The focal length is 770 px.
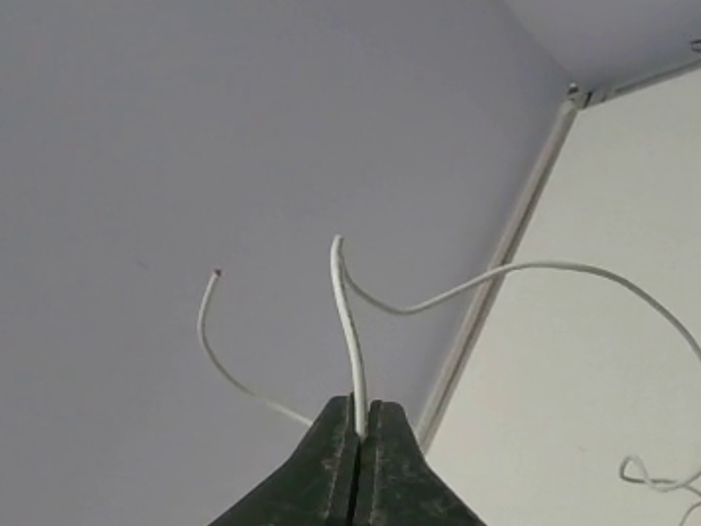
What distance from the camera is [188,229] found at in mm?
692

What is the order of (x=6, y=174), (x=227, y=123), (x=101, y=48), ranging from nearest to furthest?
(x=6, y=174), (x=101, y=48), (x=227, y=123)

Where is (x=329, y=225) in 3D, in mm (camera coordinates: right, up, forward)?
(-20, 36, 780)

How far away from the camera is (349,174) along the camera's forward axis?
80.1 cm

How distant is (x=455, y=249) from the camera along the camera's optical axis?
877 mm

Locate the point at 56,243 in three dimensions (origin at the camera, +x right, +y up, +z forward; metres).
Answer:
(-0.232, 0.014, 0.626)

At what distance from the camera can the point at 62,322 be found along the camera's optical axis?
0.621 metres

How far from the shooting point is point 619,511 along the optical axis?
55.1cm

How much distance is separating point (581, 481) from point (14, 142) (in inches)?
20.38

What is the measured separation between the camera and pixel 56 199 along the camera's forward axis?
631mm

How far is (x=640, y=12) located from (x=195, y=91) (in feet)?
1.683

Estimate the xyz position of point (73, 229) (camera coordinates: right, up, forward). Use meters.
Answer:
(-0.221, 0.026, 0.636)

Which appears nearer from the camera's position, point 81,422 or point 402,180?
point 81,422

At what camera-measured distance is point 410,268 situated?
2.738 feet

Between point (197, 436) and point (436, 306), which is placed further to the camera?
point (436, 306)

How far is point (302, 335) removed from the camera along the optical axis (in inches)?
29.46

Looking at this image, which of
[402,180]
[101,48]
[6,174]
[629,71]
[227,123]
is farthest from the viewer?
[629,71]

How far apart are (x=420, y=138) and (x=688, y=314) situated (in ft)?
1.186

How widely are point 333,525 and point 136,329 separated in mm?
599

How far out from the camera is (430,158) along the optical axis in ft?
2.843

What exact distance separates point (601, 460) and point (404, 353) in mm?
273

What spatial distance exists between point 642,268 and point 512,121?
0.320 m

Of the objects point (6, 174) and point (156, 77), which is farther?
point (156, 77)
